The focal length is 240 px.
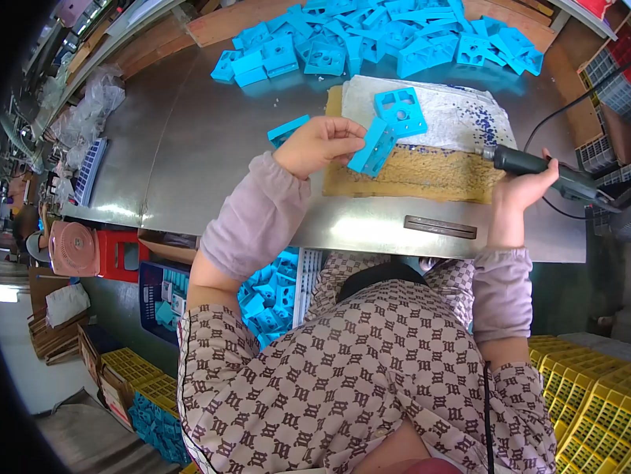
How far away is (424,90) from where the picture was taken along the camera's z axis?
0.390 meters

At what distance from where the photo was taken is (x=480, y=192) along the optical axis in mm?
375

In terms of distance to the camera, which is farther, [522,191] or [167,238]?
[167,238]

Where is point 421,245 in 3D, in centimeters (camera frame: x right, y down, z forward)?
(18.9, 1.5, 40.9)

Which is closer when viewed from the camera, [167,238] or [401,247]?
[401,247]

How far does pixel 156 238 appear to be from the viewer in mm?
1160

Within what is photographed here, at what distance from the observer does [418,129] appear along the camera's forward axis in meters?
0.383

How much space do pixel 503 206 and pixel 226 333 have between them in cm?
40.3

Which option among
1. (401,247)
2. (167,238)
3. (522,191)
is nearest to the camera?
(522,191)

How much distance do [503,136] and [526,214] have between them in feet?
0.596

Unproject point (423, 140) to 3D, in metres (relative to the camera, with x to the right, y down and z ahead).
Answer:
(0.195, -0.179, 0.392)

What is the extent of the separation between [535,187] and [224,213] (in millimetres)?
432

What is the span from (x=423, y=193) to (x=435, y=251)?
10.7cm

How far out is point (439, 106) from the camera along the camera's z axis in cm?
38.6

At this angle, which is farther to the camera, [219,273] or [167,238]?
[167,238]

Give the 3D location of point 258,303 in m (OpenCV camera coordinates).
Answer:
(-0.220, 0.248, 0.875)

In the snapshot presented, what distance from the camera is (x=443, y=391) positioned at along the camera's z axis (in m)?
0.187

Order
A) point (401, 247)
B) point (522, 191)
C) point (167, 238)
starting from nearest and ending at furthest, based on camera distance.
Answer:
point (522, 191) → point (401, 247) → point (167, 238)

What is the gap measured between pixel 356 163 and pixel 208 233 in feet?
0.732

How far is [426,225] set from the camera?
39.3 centimetres

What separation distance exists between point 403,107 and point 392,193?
0.546 ft

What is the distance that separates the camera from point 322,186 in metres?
0.455

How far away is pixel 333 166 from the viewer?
1.409 feet
